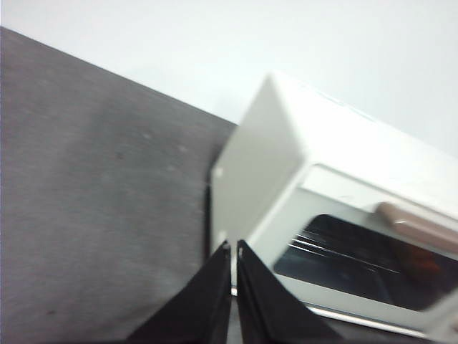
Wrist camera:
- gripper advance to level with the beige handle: 127 millimeters
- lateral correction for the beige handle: right
